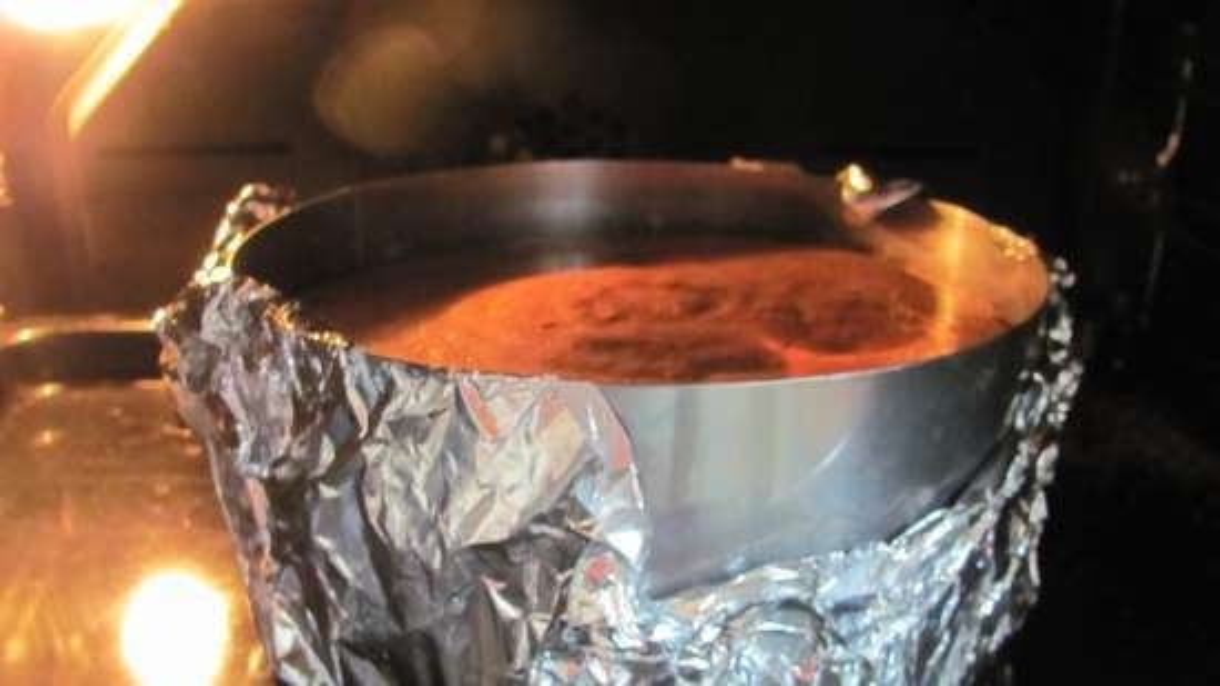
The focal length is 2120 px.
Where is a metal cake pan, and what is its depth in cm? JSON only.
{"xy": [719, 429], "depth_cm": 55.8}
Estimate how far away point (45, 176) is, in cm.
80.1
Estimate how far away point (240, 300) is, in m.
0.60
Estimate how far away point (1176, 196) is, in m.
0.82
